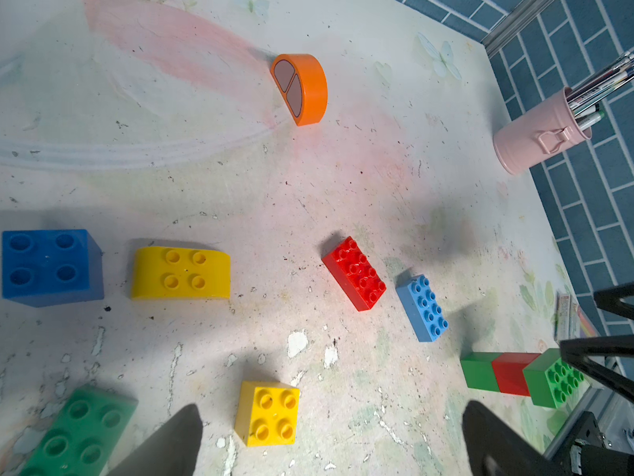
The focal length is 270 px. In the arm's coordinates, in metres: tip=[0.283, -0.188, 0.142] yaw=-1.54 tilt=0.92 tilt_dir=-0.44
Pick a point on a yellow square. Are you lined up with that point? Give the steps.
Yellow square: pixel (268, 412)
Going straight down, the gripper lands at: (246, 377)
Error right in the image ≈ 0.008 m
Error up in the image ≈ -0.017 m
Image right, in the arm's axes = (cos(yaw), sin(yaw)) = (cos(-1.54), sin(-1.54)) = (0.031, -1.000)
Image up, in the arm's axes = (-sin(yaw), cos(yaw)) = (1.000, 0.031)
Move = error right × image right + error up × image up = 0.008 × (0.031, -1.000) + (-0.017) × (1.000, 0.031) = (-0.017, -0.009) m
New position = tip + move = (0.283, -0.188) + (-0.017, -0.009) = (0.266, -0.197) m
Distance to move = √((-0.017)² + (-0.009)²) = 0.019 m
Lined up (within 0.02 m)? 0.019 < 0.02, so yes
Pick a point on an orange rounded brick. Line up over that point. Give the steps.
Orange rounded brick: pixel (301, 88)
Going straight down, the gripper lands at: (246, 377)
Error right in the image ≈ 0.023 m
Error up in the image ≈ 0.246 m
Image right, in the arm's axes = (cos(yaw), sin(yaw)) = (cos(-1.54), sin(-1.54)) = (0.031, -1.000)
Image up, in the arm's axes = (-sin(yaw), cos(yaw)) = (1.000, 0.031)
Move = error right × image right + error up × image up = 0.023 × (0.031, -1.000) + 0.246 × (1.000, 0.031) = (0.247, -0.015) m
New position = tip + move = (0.283, -0.188) + (0.247, -0.015) = (0.530, -0.203) m
Distance to move = √(0.247² + (-0.015)²) = 0.247 m
Lined up before moving (within 0.02 m)? 0.247 ≥ 0.02, so no
